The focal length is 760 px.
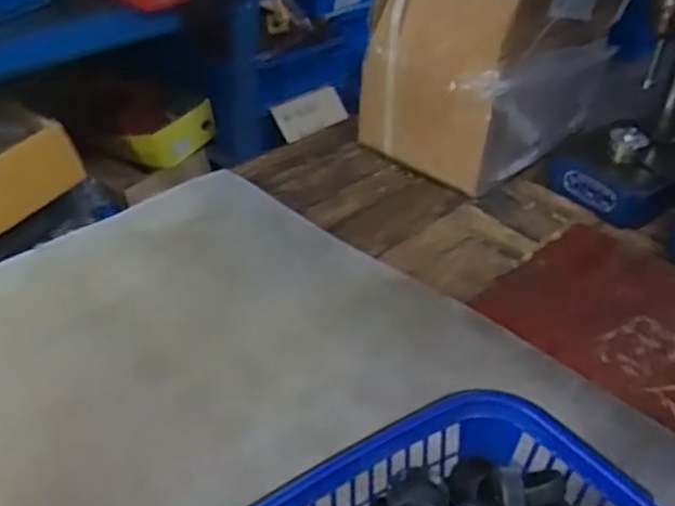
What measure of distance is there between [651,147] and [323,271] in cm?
42.8

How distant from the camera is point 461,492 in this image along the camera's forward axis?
43.5 cm

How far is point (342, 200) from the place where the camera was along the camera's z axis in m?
0.797

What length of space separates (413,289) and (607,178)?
297mm

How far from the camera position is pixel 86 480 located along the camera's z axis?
500 millimetres

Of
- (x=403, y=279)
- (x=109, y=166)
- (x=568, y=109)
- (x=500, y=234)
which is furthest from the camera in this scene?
(x=109, y=166)

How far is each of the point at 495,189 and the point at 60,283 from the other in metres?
0.465

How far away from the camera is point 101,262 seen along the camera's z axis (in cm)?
63.3

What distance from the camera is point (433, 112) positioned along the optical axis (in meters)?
0.816

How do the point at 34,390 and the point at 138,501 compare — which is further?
the point at 34,390

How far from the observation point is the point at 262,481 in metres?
0.509

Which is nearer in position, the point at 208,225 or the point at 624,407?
the point at 624,407

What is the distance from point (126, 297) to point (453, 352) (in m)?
0.263

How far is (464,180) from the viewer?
824mm

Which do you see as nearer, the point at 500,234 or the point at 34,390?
the point at 34,390

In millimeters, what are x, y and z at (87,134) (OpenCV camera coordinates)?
(-489, -231, 1506)

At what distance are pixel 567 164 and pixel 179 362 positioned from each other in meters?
0.478

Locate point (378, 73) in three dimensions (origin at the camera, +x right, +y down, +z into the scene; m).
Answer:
(0.045, -0.195, 0.829)

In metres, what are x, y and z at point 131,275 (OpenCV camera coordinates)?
(-0.167, 0.018, 0.623)

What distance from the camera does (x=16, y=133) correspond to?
1.240m

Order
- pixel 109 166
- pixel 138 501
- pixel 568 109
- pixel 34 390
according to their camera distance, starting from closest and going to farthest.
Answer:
pixel 138 501, pixel 34 390, pixel 568 109, pixel 109 166

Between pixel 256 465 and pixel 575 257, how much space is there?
36.5 cm

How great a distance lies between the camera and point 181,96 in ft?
5.106
